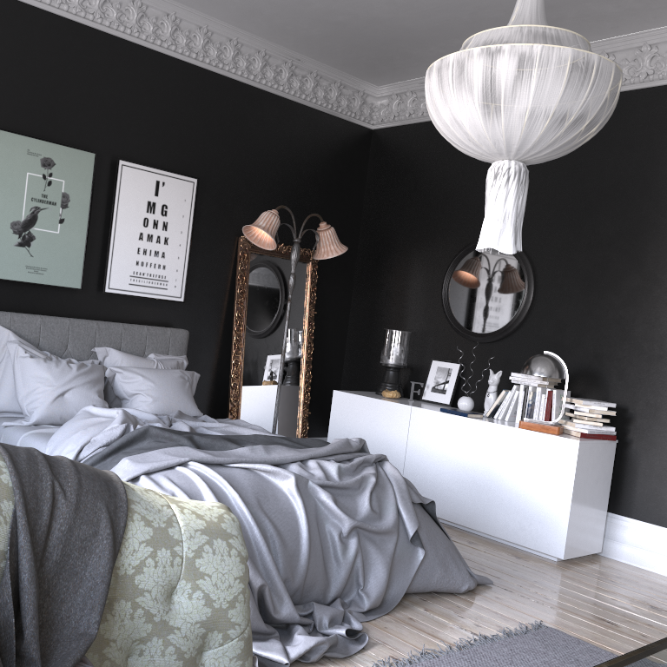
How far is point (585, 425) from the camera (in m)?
5.691
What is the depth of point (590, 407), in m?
5.706
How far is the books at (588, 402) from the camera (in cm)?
569.7
